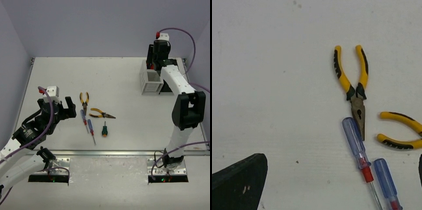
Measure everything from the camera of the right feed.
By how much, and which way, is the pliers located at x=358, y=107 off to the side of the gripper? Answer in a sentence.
The TCP must translate sideways to align with the pliers located at x=358, y=107, by 1.6 cm to the right.
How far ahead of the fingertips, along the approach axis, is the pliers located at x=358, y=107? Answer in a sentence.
In the pointing direction, the distance still to close between the jaws and the pliers located at x=358, y=107 is 19.9 cm.
